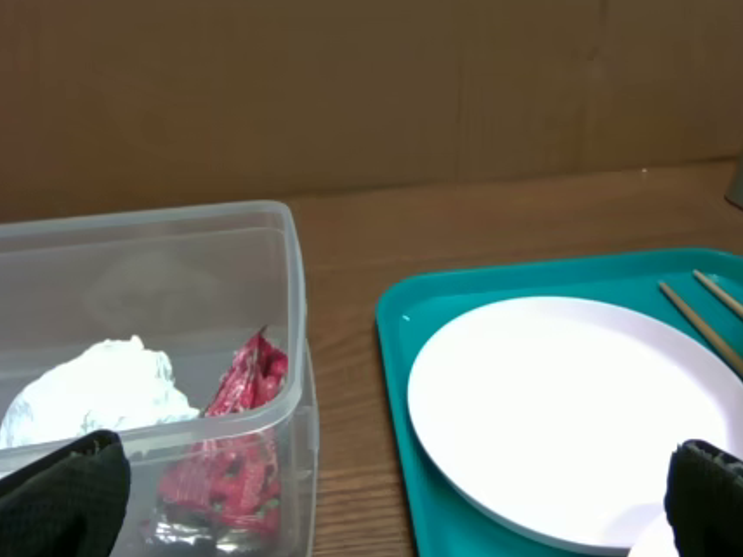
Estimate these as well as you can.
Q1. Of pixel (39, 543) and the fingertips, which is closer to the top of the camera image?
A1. the fingertips

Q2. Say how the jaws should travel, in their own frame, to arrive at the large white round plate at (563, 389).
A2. 9.7 centimeters right, then 14.4 centimeters down, then 20.0 centimeters forward

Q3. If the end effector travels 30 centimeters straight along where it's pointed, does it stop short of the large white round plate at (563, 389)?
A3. no

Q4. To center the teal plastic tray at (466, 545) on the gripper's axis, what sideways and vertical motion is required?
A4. 3.0 centimeters right, then 15.6 centimeters down

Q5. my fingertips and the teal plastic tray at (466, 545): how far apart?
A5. 18.9 centimeters

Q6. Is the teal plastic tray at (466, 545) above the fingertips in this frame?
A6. no

